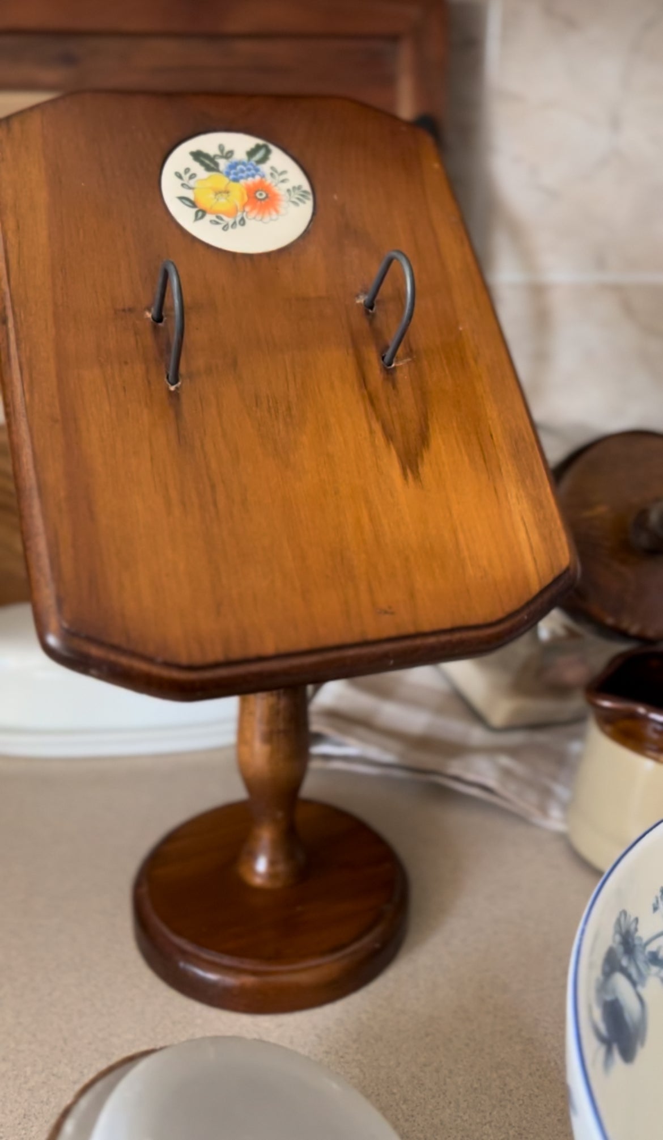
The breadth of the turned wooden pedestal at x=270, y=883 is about 126 mm.
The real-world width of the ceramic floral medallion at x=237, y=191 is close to 68 mm.
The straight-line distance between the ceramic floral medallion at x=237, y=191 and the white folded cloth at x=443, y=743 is 337 mm.
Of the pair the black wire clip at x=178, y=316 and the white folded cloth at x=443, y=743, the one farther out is the white folded cloth.
